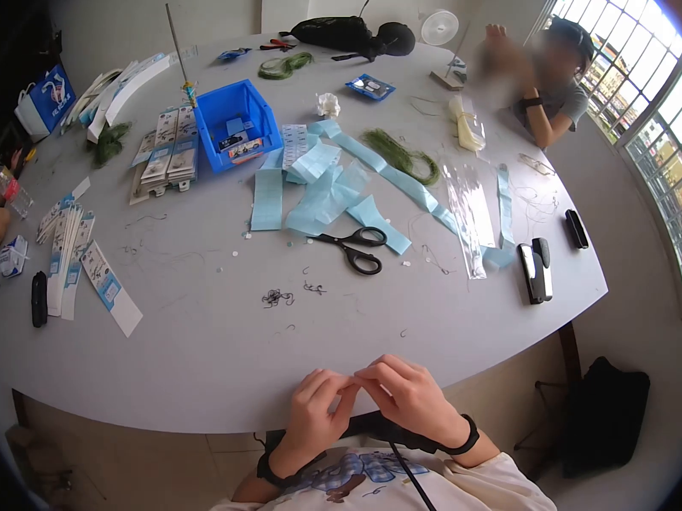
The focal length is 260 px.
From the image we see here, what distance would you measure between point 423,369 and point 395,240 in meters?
0.209

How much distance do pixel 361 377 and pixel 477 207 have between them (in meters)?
0.389

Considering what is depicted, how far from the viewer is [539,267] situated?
1.245 ft

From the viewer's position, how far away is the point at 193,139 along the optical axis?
15.90 inches

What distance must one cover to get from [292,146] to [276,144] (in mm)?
41

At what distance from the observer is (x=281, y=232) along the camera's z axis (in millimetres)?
375

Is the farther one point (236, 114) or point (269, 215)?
point (236, 114)

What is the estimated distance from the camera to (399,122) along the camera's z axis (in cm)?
52.5

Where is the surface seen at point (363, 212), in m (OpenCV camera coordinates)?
(0.035, -0.067, 0.398)

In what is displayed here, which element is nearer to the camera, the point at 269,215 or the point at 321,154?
the point at 269,215

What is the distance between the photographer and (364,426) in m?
0.411

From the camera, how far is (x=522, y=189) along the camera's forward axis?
0.517m

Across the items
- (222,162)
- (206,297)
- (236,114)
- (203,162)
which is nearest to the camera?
(206,297)

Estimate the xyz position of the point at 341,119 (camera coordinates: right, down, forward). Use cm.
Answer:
(0.0, -29.9, 51.7)

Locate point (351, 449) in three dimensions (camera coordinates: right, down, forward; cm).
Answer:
(1.4, 30.4, 32.5)

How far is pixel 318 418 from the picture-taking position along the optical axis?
0.746 ft

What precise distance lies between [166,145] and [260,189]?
0.787 ft

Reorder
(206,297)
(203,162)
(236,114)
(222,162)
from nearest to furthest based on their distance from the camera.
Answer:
1. (206,297)
2. (222,162)
3. (203,162)
4. (236,114)

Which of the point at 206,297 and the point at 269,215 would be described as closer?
the point at 206,297

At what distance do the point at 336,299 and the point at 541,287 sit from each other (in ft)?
1.215

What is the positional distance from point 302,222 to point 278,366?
0.200 m

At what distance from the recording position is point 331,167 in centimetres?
40.9

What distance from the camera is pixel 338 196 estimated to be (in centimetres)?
40.7
